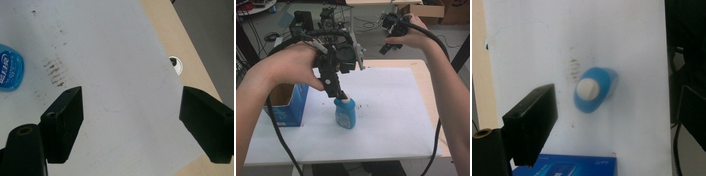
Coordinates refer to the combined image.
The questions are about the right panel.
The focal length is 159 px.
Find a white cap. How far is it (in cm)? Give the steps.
Position in the image: (587, 89)
Edges: (576, 89), (598, 89)
Span in the image = 598 − 576 = 22 px
Real span ≈ 3.4 cm
Depth = focal length × real span ÷ span in the image = 159 × 3.4 ÷ 22 = 24.6 cm
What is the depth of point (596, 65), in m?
0.419
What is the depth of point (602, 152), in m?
0.436
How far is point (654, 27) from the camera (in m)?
0.387
